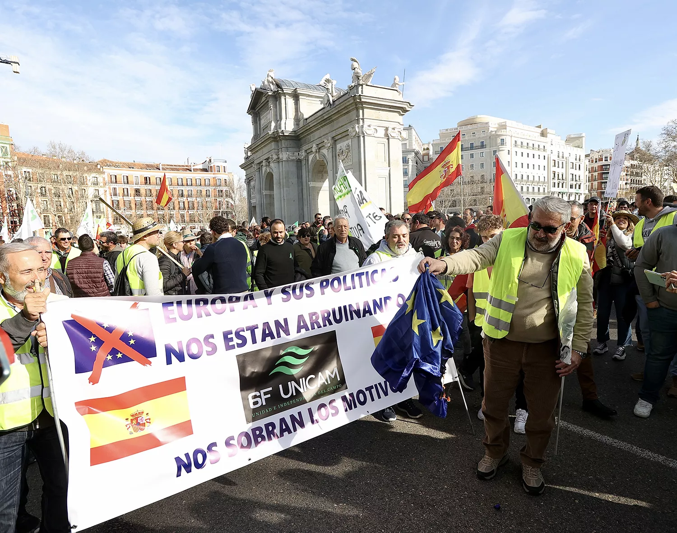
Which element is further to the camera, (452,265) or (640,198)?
(640,198)

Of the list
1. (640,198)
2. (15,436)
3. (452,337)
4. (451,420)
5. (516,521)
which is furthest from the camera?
(640,198)

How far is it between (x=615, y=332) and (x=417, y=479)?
5.41m

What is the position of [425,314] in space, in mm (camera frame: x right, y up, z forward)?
(666, -370, 3000)

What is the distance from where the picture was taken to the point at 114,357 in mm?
2527

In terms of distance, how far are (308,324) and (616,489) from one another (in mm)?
2586

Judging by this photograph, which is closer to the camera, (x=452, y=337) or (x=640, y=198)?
(x=452, y=337)

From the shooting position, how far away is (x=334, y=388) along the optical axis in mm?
3264

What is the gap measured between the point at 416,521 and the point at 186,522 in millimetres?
1584

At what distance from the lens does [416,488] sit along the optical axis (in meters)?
2.95

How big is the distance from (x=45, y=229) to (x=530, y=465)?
35.8 feet

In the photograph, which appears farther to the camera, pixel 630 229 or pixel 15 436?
pixel 630 229

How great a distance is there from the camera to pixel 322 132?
90.9 ft

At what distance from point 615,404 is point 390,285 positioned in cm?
284

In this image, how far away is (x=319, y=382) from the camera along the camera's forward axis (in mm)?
3217

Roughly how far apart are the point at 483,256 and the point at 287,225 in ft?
94.2

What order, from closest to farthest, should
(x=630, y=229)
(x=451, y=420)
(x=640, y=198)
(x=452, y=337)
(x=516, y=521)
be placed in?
(x=516, y=521)
(x=452, y=337)
(x=451, y=420)
(x=640, y=198)
(x=630, y=229)

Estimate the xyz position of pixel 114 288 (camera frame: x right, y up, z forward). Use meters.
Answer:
(-2.60, -0.26, 4.55)

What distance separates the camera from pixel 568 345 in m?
2.79

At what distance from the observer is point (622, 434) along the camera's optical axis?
141 inches

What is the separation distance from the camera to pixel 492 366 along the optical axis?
3.08m

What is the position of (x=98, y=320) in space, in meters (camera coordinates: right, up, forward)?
(-1.55, -0.35, 2.52)

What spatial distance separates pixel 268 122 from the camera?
35.2 m
